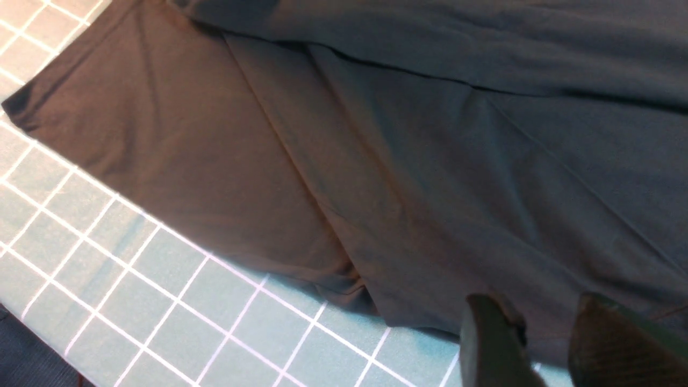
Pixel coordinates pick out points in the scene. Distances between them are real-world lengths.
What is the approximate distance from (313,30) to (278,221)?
0.594ft

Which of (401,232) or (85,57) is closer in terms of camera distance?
(401,232)

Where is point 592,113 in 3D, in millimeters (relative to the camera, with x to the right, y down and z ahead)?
(194, -73, 399)

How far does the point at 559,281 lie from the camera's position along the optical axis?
35.5 cm

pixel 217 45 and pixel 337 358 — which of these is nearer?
pixel 337 358

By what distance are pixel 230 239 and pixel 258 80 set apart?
0.484 ft

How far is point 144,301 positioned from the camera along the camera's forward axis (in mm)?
379

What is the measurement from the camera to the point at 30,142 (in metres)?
0.439

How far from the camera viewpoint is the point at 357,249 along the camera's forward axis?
37.6cm

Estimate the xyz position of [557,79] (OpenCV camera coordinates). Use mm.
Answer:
(171, -103, 411)

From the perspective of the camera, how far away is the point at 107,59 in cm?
46.1

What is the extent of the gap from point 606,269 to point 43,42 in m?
0.541

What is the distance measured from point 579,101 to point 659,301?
16.6 centimetres

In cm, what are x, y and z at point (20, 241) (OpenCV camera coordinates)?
(-27.7, 3.3, 40.6)

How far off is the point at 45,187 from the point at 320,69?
25.9cm

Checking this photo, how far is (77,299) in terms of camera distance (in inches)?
15.14

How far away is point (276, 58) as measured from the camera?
0.444 meters

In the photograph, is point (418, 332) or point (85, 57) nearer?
point (418, 332)

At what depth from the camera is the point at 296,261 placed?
378mm

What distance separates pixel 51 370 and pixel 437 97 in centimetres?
127.0

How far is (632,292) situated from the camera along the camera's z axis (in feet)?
1.144
